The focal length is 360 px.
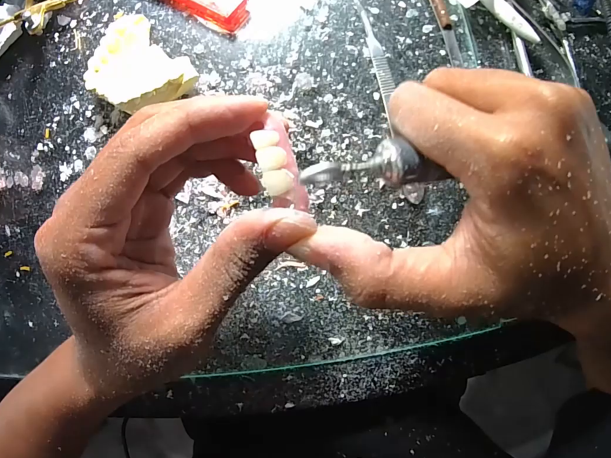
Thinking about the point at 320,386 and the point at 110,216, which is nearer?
the point at 110,216

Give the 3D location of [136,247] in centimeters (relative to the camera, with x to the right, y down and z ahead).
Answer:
(-6.8, 0.7, 13.5)

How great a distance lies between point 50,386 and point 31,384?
0.033 metres

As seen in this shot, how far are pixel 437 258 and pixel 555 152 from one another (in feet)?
0.165

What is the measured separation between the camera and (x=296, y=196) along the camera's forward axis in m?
0.111

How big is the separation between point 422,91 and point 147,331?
0.121 m

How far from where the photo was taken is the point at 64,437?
0.150m

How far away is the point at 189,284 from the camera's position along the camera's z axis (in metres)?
0.113

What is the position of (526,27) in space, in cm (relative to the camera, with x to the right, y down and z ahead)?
(14.8, -13.7, 18.0)

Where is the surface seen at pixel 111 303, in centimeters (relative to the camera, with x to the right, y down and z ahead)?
(-6.3, 2.3, 10.3)

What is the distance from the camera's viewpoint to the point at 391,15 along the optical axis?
7.78 inches

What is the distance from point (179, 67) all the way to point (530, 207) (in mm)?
181

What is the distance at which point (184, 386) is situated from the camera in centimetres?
21.3

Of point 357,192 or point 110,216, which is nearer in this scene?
point 110,216

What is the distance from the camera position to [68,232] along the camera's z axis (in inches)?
3.57

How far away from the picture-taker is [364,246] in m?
0.107

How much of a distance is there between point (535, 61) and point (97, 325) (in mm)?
303

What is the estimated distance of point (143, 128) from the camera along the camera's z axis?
0.096 meters

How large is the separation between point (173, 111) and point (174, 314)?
6.4cm

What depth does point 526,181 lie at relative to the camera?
0.085 meters
